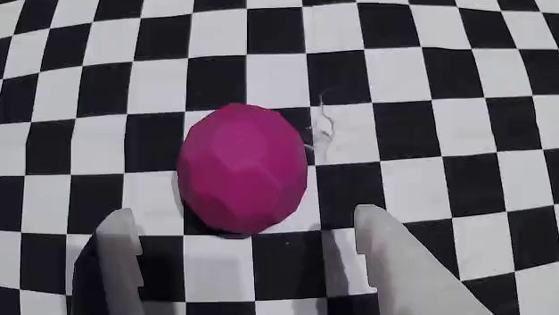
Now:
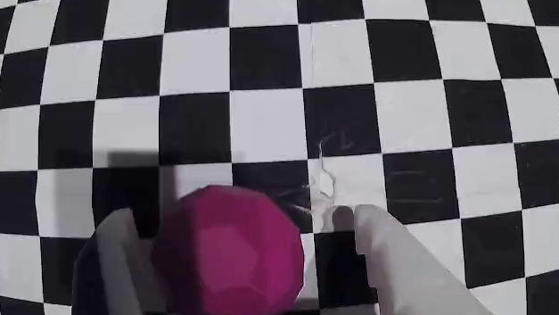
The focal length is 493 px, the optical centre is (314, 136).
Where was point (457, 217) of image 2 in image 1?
[439, 155]
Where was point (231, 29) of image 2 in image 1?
[248, 9]
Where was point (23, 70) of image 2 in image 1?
[68, 40]
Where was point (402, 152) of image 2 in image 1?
[389, 102]
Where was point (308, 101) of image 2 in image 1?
[310, 62]
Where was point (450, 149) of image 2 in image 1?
[430, 101]
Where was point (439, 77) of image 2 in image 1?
[418, 45]
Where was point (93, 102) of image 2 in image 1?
[130, 63]
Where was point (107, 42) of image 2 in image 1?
[144, 19]
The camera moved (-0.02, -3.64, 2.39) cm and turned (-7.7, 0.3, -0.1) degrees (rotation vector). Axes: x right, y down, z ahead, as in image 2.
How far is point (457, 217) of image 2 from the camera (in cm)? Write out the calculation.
In image 1: (439, 155)
Lens distortion: too large to triangulate
Estimated depth ≈ 12.7 cm
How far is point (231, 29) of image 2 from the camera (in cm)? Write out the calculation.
In image 1: (248, 9)
Lens distortion: too large to triangulate
Estimated depth ≈ 13.8 cm
